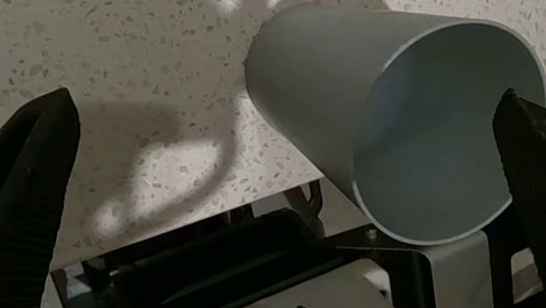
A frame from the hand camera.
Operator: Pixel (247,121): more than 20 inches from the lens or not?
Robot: No
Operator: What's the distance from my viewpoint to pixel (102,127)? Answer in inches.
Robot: 10.9 inches
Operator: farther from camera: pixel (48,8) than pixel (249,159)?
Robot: No
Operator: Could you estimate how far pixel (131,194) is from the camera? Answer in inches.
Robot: 11.5 inches
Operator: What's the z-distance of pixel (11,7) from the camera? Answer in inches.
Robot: 9.7 inches
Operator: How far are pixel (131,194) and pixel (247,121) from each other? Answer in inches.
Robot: 2.5 inches
